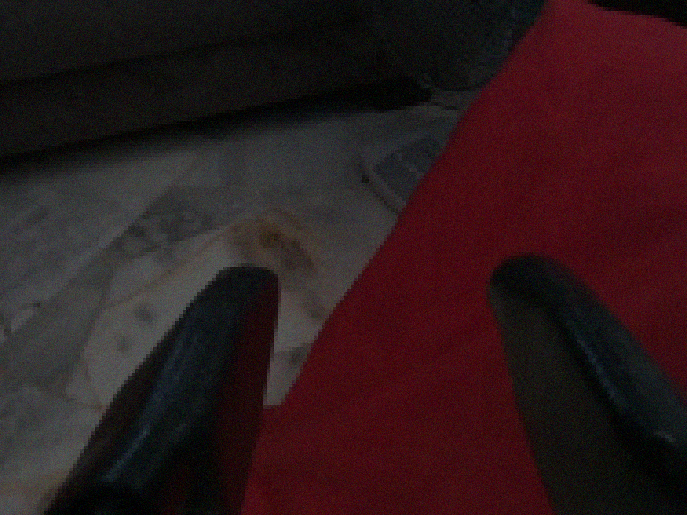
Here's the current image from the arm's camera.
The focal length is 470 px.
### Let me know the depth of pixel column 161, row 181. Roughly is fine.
roughly 82 cm

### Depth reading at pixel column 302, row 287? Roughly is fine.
roughly 68 cm

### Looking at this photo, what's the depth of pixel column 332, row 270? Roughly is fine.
roughly 70 cm

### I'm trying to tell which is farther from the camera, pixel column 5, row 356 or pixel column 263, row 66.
pixel column 263, row 66

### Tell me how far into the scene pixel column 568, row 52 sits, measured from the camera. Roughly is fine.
roughly 26 cm

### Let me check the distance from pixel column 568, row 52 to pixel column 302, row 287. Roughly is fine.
roughly 49 cm

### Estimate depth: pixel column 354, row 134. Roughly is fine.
roughly 91 cm

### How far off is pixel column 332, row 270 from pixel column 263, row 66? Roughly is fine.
roughly 36 cm

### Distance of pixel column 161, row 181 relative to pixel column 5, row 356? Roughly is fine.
roughly 35 cm

